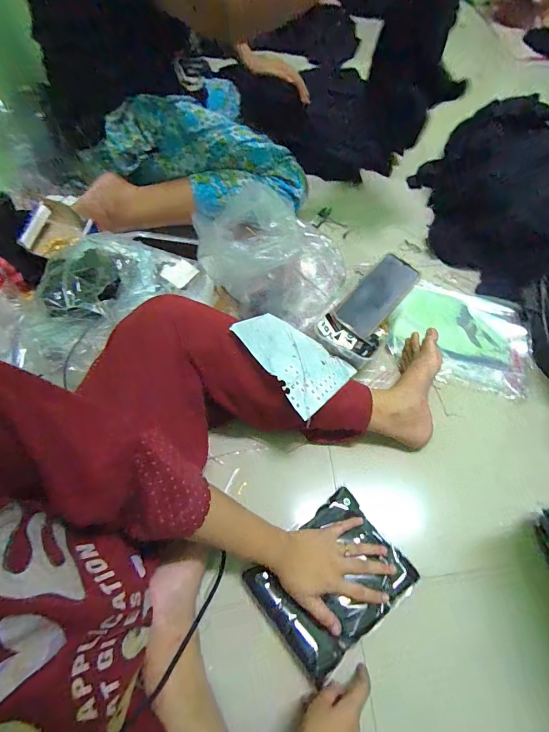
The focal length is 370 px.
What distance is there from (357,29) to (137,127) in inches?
48.43

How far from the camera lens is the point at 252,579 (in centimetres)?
50.4

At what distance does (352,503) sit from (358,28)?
1.734 metres

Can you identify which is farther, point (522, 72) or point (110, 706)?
point (522, 72)

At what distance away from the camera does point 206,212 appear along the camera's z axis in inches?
30.17

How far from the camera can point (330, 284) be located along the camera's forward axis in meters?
0.715

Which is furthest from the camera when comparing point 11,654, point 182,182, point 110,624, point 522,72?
point 522,72

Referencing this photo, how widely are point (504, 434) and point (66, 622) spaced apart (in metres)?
0.683

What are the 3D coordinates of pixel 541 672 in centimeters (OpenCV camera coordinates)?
(37.7, 43.0, 48.5)

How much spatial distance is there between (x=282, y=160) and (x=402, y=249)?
328mm

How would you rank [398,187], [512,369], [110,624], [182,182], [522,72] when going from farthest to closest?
[522,72] → [398,187] → [182,182] → [512,369] → [110,624]

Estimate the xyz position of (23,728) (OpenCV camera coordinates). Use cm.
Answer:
(-14.7, 21.6, 22.8)

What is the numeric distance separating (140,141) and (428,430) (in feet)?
2.440

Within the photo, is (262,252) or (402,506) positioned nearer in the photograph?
(262,252)

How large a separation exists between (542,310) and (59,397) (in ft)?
2.520

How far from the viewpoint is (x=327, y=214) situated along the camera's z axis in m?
0.922

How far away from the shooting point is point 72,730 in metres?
0.262

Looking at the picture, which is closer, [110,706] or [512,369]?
[110,706]

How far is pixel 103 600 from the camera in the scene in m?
0.293

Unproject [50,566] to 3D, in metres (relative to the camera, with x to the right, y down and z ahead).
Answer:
(-0.151, 0.137, 0.264)

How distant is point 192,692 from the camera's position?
0.426 meters

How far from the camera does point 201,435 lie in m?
0.550

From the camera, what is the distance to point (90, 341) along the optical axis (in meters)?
0.574
